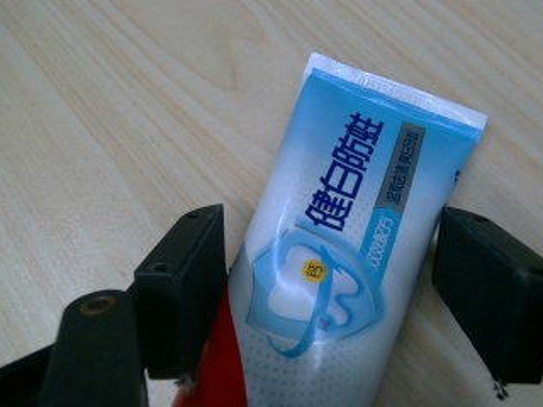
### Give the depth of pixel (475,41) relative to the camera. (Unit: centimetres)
I'd say 12.6 centimetres.

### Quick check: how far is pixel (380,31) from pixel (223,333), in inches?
roughly 4.6 inches

